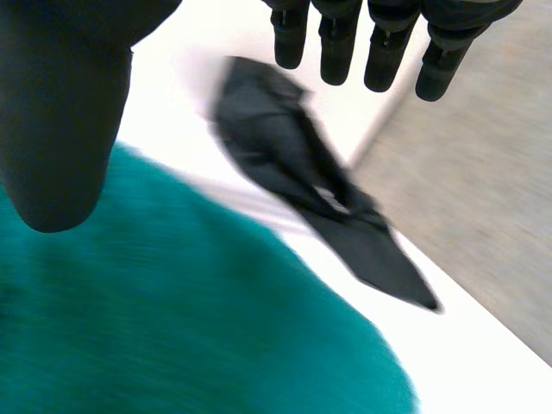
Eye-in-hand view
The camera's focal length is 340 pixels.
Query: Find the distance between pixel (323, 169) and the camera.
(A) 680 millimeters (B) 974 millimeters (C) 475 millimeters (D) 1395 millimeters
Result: (C)
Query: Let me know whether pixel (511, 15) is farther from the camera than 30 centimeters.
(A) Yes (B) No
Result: (A)
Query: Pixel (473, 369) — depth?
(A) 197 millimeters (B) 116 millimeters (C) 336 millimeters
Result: (C)
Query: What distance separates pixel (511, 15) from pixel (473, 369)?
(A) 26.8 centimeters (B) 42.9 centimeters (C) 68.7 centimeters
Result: (C)
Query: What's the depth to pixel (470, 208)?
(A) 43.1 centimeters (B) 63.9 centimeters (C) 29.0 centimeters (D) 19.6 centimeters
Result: (B)
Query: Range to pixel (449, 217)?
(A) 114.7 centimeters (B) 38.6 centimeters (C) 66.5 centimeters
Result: (C)
